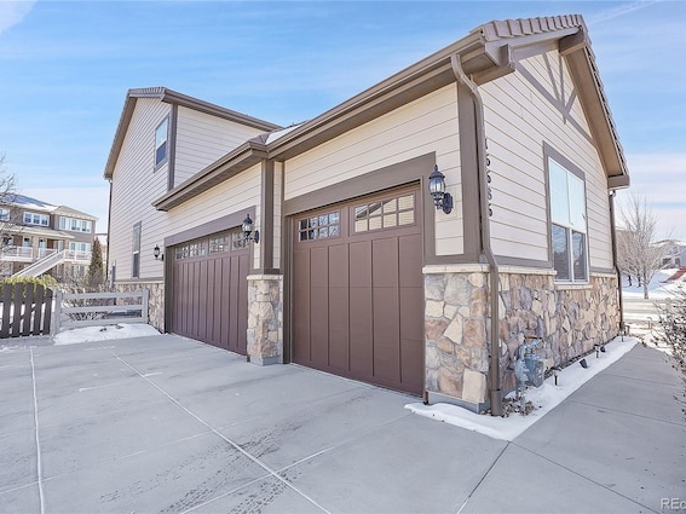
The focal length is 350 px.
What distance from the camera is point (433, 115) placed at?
3914 millimetres

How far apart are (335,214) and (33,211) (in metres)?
32.0

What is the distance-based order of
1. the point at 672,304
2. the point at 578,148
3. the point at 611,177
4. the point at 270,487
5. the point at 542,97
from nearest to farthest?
1. the point at 270,487
2. the point at 672,304
3. the point at 542,97
4. the point at 578,148
5. the point at 611,177

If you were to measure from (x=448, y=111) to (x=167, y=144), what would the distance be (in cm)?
978

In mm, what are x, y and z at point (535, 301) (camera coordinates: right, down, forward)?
(2469, 576, 4455)

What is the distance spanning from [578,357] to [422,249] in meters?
4.07

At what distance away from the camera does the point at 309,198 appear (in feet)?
18.4

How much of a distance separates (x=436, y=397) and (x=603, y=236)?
21.2 ft

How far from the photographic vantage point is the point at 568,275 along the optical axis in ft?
19.2

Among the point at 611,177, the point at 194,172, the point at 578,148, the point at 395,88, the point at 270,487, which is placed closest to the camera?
the point at 270,487

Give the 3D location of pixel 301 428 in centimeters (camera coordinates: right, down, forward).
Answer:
(-37, 157, 323)

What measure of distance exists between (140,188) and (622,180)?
14.8m

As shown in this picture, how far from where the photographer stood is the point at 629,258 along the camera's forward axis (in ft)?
63.4

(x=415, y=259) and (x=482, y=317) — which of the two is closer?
(x=482, y=317)

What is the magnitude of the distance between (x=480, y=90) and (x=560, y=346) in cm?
392

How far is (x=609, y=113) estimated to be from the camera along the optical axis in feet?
23.8

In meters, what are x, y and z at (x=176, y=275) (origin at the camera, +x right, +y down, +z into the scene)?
(-4.71, 0.52, 10.10)

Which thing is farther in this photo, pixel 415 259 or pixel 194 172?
pixel 194 172

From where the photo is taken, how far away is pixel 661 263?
20.7m

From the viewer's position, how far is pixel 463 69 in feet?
11.5

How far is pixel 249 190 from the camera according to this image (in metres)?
6.67

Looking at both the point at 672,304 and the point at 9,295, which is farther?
the point at 9,295

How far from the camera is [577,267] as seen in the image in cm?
622
